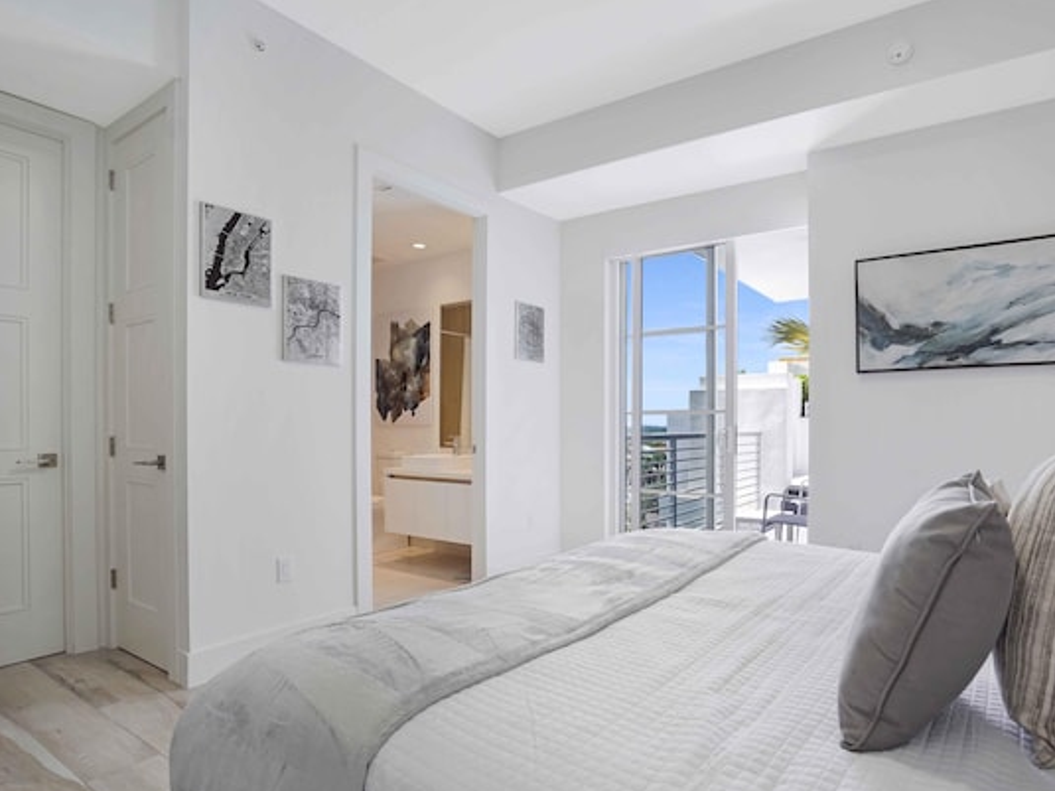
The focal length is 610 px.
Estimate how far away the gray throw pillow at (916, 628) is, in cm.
82.7
